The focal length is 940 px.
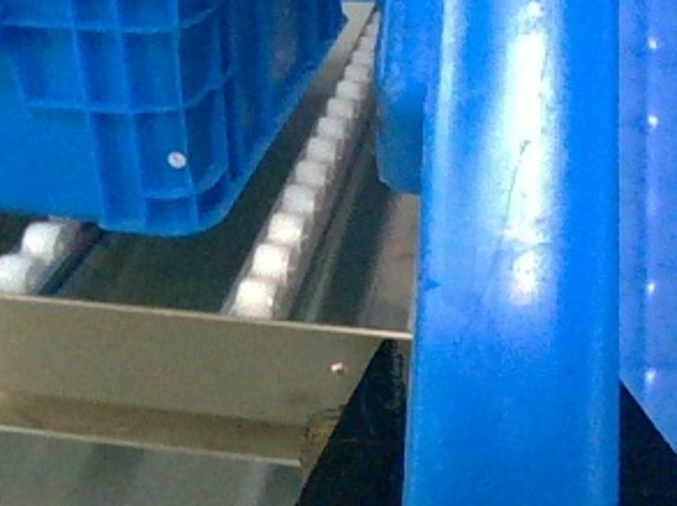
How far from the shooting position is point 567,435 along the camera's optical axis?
68 millimetres

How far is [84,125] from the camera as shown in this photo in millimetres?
563

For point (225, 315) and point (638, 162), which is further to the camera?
point (225, 315)

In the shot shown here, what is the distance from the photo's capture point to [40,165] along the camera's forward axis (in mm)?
590

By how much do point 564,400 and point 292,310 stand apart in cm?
56.6

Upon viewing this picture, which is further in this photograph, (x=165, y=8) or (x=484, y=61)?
(x=165, y=8)

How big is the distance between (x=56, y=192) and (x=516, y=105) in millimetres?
563

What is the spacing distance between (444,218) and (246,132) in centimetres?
57.6

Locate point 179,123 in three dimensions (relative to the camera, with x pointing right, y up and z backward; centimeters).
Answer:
(-9.3, 7.7, -54.9)

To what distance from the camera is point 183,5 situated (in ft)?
1.66

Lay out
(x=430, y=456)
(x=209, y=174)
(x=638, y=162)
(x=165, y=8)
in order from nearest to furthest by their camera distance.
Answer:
(x=430, y=456) → (x=638, y=162) → (x=165, y=8) → (x=209, y=174)

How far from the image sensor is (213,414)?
55.2 centimetres

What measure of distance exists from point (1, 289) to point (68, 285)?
0.09 m

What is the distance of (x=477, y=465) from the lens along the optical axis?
0.07 meters

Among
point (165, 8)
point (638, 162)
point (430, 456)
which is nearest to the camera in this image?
point (430, 456)

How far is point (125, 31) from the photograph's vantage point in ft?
1.67

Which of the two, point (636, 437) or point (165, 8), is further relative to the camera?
point (165, 8)

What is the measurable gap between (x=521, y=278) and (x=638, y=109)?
181 millimetres

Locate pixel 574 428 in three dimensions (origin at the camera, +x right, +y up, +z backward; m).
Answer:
(0.017, -0.013, -0.068)

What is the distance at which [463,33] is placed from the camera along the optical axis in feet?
0.25

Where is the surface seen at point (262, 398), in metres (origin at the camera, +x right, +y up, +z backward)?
(-0.042, -0.081, -0.536)

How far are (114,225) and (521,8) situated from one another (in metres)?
0.54

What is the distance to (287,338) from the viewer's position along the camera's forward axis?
1.649 feet
